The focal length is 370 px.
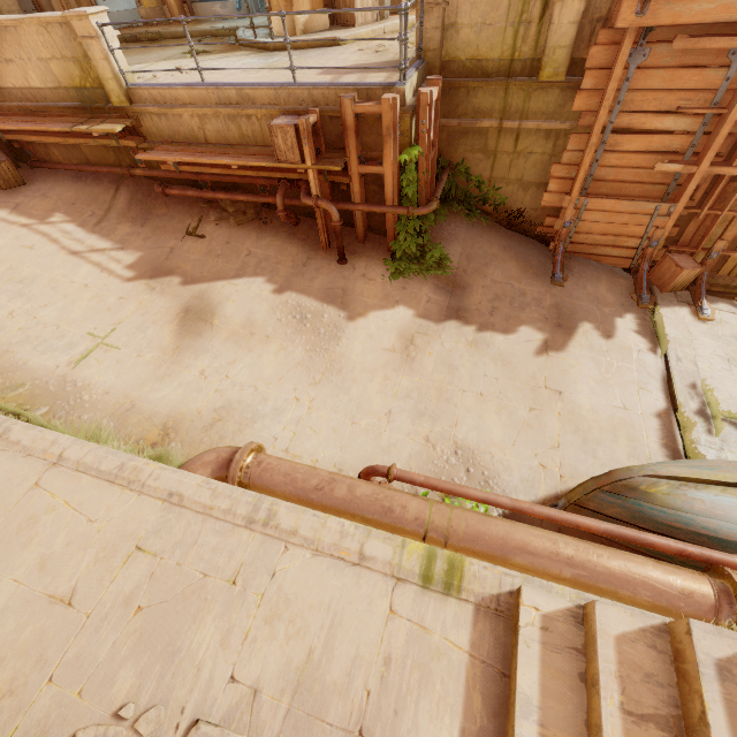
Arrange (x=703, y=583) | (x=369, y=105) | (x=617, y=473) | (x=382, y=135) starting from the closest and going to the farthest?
1. (x=703, y=583)
2. (x=617, y=473)
3. (x=369, y=105)
4. (x=382, y=135)

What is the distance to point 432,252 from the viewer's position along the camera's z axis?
8266mm

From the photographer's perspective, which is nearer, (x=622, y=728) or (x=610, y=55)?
(x=622, y=728)

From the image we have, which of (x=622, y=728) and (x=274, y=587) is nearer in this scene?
(x=622, y=728)

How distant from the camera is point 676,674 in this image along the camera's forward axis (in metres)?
2.44

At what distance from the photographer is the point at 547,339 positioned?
7.34 metres

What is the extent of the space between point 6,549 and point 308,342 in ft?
16.0

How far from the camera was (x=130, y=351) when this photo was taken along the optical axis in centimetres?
691

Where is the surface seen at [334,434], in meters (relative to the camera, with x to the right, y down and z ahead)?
(-0.57, 1.11, 6.18)

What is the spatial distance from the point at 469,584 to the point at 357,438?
10.5 feet

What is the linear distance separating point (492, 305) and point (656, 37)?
5.00 m

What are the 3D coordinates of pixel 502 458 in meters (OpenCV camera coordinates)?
(2.14, 1.44, 5.88)

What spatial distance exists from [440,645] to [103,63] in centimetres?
1121

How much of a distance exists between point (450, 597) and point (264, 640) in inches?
63.5

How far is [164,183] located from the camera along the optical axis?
920 centimetres

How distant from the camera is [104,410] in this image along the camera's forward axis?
6047mm

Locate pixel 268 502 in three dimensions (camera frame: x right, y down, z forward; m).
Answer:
(-1.03, 1.38, 3.80)

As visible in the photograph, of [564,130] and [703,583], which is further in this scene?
[564,130]

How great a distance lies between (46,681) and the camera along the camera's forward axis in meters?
3.01

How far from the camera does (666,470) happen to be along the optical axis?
4582 millimetres

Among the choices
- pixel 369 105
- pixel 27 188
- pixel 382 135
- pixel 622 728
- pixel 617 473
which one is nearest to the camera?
pixel 622 728

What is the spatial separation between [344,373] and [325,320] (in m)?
1.31

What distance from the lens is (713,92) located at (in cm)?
639
